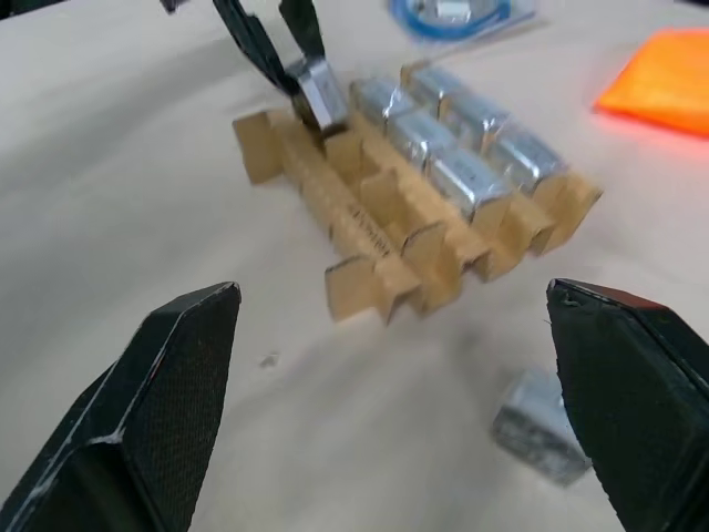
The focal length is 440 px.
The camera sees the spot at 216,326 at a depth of 8.7 centimeters.
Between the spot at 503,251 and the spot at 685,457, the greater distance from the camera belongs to the spot at 503,251.
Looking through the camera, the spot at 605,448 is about 7.5 centimeters away.
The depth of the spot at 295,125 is 30.2 centimeters.
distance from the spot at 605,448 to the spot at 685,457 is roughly 1.8 centimeters
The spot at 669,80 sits 32.9 centimeters from the camera.
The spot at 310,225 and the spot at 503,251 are 12.4 centimeters apart.
